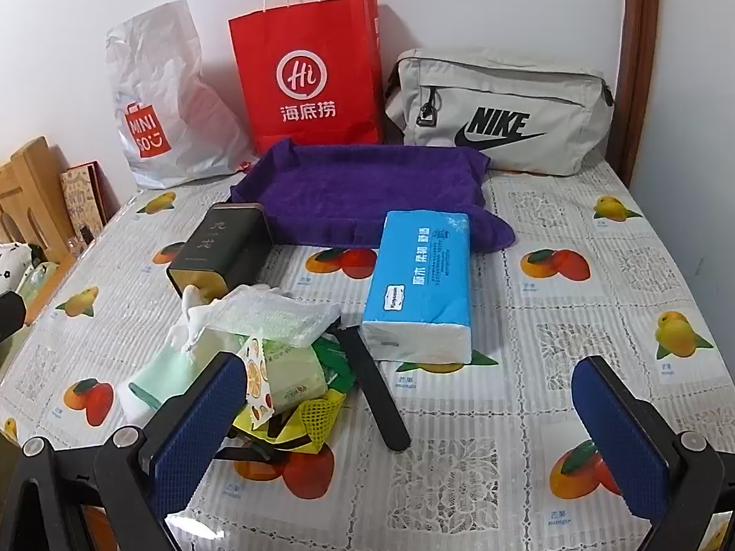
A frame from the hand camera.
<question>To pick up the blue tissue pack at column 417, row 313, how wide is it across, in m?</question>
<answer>My estimate is 0.084 metres.</answer>
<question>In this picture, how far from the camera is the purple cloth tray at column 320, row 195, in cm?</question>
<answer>Approximately 54.6 centimetres.</answer>
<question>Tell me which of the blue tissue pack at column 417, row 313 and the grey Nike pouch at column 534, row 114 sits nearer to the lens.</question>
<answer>The blue tissue pack is closer.</answer>
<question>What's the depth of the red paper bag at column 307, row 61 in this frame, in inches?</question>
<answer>Estimated at 21.2 inches.</answer>
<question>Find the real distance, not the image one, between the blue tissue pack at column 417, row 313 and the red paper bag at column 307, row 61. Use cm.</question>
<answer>They're about 45.3 centimetres apart.</answer>
